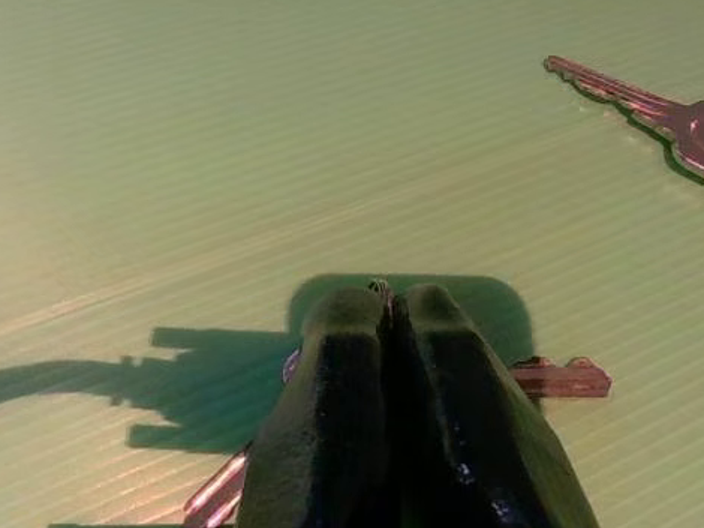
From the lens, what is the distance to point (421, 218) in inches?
4.99

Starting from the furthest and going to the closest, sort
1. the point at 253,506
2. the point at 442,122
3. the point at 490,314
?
the point at 442,122 > the point at 490,314 > the point at 253,506

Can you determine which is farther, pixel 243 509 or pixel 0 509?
pixel 0 509

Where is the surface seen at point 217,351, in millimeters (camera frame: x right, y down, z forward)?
(-25, 16, 110)

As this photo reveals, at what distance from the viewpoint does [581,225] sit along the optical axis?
12.9 cm

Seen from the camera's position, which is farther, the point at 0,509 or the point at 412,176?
the point at 412,176

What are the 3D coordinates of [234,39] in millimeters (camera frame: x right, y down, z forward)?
(-28, -54, 145)

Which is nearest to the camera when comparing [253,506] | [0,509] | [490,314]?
[253,506]

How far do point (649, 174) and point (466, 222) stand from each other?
1.79 inches

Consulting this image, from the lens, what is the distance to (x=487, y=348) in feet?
0.279

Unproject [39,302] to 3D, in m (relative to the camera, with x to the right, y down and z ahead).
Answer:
(-0.059, 0.007, 0.112)

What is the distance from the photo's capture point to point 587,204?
13.2cm

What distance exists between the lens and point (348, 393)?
0.069 metres

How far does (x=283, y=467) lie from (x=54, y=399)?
0.060m

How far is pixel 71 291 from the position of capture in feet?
0.372

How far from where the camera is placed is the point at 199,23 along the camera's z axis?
0.147m

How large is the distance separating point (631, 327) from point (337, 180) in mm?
66

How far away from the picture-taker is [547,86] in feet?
0.481

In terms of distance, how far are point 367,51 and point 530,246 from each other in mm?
62

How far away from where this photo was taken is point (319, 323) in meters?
0.095

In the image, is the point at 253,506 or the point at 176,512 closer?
the point at 253,506

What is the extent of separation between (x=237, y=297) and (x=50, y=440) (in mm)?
40
